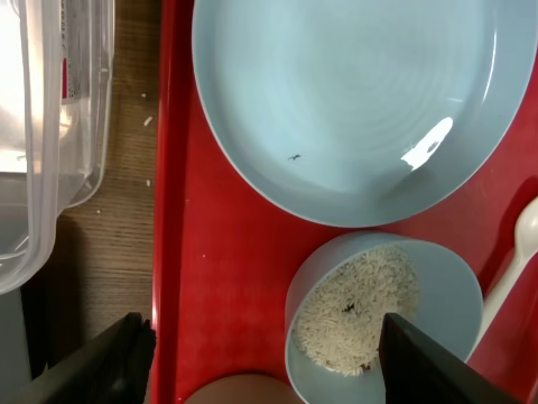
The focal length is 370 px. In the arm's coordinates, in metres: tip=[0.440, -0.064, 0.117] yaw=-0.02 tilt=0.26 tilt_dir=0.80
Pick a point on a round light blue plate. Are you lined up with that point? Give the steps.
Round light blue plate: pixel (361, 91)
Spot straight below the gripper: (227, 206)
Offset right in the picture ≈ 0.076 m
Offset up in the picture ≈ 0.065 m
Picture right, in the arm's axes = (cos(yaw), sin(yaw)) = (cos(-0.02), sin(-0.02)) = (1.000, -0.020)
Picture up, in the arm's axes = (-sin(yaw), cos(yaw)) = (0.020, 1.000)
Move = offset right × picture right + offset up × picture up = 0.076 × (1.000, -0.020) + 0.065 × (0.020, 1.000) = (0.077, 0.063) m
New position = tip + move = (0.440, -0.064) + (0.077, 0.063) = (0.517, -0.001) m
Distance to move = √(0.077² + 0.063²) = 0.099 m
Lined up (within 0.02 m)? 0.099 ≥ 0.02, so no
